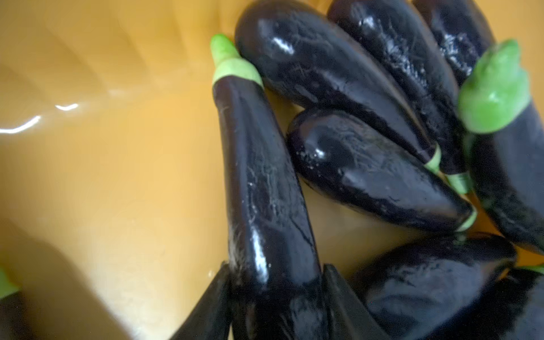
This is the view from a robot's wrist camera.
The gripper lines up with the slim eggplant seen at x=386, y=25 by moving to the right.
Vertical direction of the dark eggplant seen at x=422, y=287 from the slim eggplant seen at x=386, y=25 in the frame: down
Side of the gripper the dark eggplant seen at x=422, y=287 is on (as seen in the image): right
